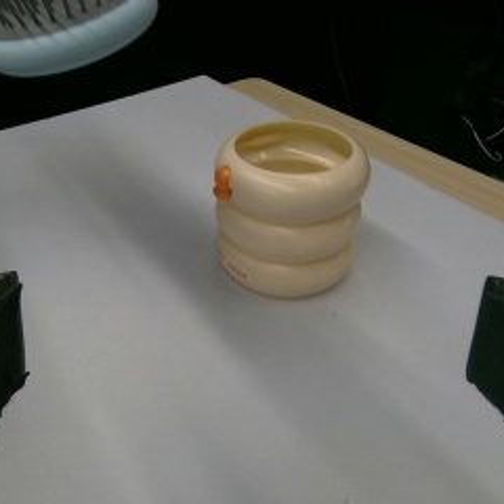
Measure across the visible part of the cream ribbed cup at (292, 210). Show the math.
True size ≈ 12.8 cm
Endpoints: (292, 120), (292, 297)
Size in the image = 297 − 120 = 177 px
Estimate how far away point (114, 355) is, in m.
0.299
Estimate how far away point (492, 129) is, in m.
1.480
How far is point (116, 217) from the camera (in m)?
0.420
